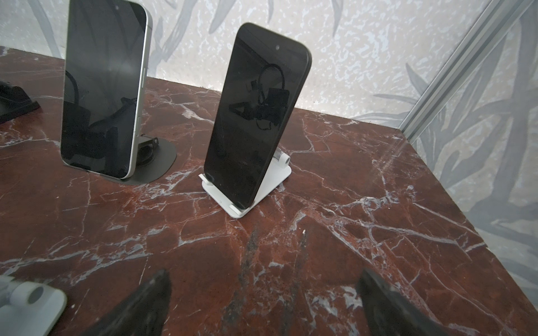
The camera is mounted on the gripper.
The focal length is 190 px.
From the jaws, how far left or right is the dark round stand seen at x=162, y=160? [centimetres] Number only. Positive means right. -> -12.5
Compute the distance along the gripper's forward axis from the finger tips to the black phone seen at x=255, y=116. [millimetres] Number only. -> 103
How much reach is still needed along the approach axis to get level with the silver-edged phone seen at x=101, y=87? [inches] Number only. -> 4.9
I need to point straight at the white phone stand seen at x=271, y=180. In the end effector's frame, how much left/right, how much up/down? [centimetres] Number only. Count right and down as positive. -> [1.5, 3.3]
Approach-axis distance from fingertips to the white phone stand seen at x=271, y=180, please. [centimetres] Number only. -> 14.8
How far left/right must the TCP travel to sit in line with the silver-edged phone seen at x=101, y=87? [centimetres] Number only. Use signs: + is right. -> -14.2
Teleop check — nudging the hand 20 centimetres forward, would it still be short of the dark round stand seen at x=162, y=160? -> No
